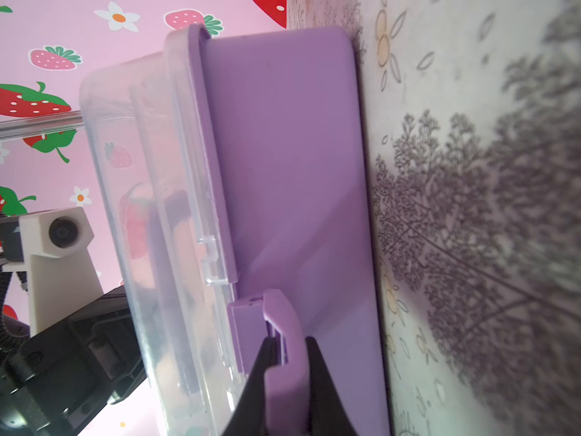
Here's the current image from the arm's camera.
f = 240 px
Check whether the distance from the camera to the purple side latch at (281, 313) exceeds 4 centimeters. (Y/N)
Y
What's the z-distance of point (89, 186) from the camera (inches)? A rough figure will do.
28 inches
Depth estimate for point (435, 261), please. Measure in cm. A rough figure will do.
7 centimeters
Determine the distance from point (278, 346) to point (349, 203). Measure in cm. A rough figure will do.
6 centimeters
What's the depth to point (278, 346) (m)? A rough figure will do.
0.09 meters
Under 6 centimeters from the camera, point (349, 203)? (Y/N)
N
